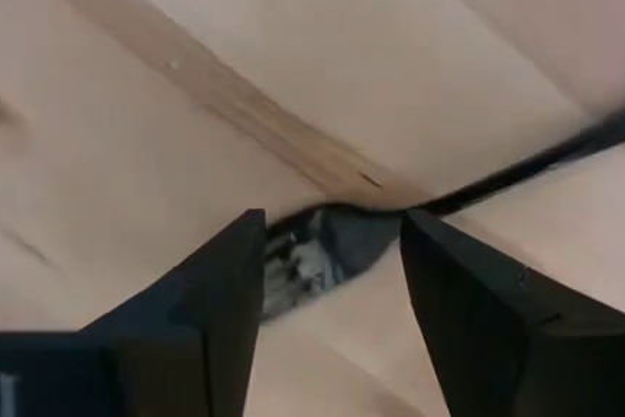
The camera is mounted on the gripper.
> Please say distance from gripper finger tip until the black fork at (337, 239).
~16 mm.
